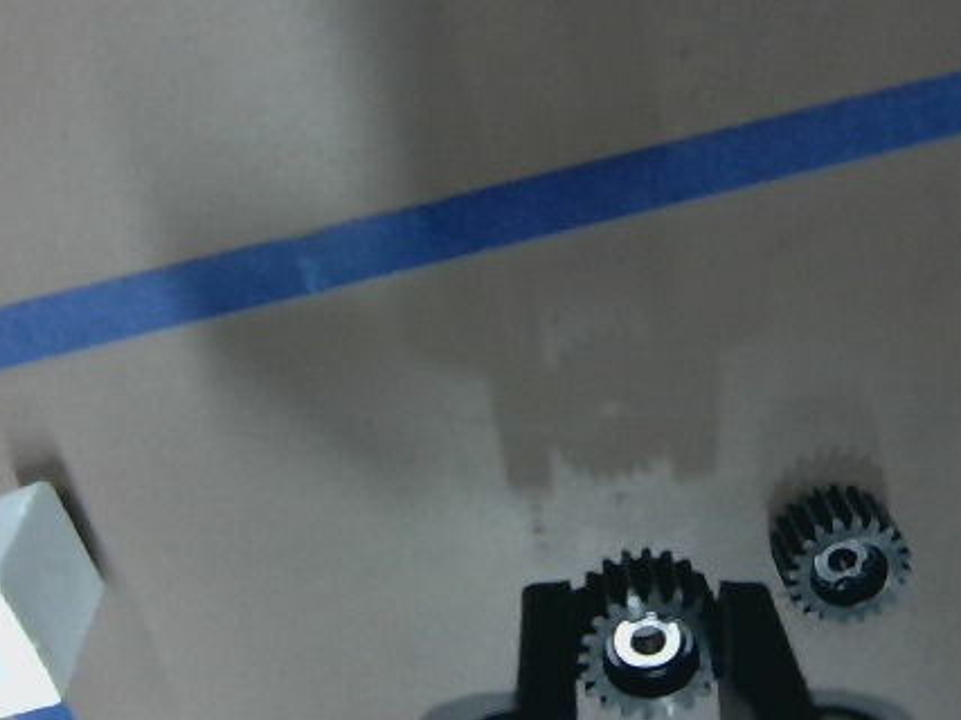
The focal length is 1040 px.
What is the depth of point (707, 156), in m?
0.16
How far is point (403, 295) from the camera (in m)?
0.17
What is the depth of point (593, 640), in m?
0.15
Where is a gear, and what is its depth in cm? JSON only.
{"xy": [840, 552], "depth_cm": 17.9}
